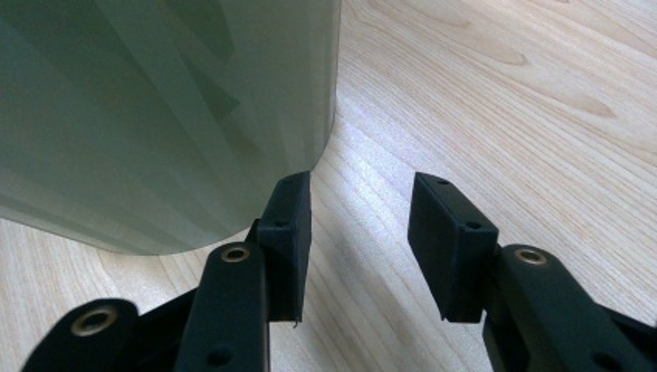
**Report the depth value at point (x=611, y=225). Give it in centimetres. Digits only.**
14.0

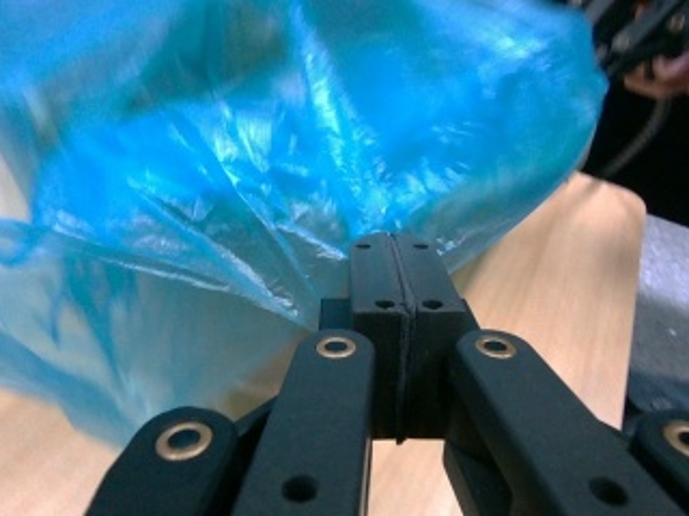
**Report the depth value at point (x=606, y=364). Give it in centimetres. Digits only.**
32.8

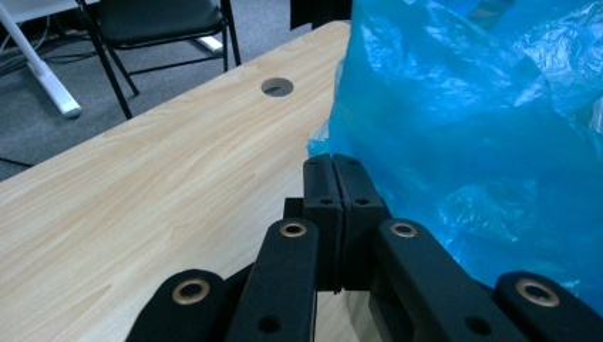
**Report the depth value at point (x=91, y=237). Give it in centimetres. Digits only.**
30.6

